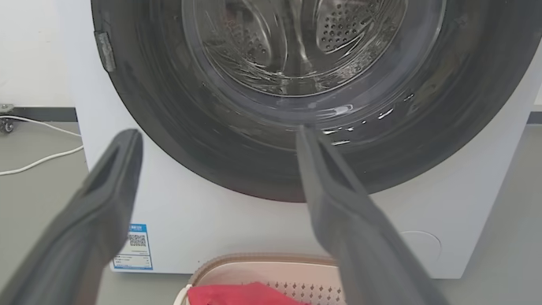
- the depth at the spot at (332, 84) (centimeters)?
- 54.6 cm
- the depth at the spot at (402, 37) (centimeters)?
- 50.3 cm
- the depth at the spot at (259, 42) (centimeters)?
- 50.9 cm
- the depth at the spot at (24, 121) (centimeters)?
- 116.5 cm
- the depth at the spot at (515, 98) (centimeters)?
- 51.2 cm
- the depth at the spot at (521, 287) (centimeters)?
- 74.0 cm
